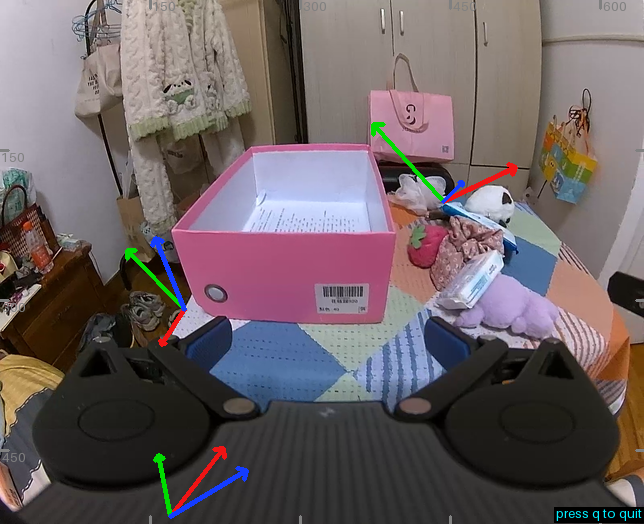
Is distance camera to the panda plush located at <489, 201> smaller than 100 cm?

Yes.

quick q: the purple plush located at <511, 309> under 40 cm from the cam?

Yes.

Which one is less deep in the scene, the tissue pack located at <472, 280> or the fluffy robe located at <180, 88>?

The tissue pack.

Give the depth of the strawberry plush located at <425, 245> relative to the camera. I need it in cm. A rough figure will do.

37 cm.

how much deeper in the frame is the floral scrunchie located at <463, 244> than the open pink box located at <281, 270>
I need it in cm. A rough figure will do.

7 cm.

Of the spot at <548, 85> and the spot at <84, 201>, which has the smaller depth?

The spot at <548, 85>.

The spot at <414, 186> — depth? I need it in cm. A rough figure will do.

49 cm.

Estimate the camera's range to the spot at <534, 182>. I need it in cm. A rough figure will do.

115 cm.

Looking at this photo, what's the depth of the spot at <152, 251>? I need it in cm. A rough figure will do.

130 cm.

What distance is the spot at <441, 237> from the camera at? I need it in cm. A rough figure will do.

37 cm.

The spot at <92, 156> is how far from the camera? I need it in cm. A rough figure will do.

106 cm.

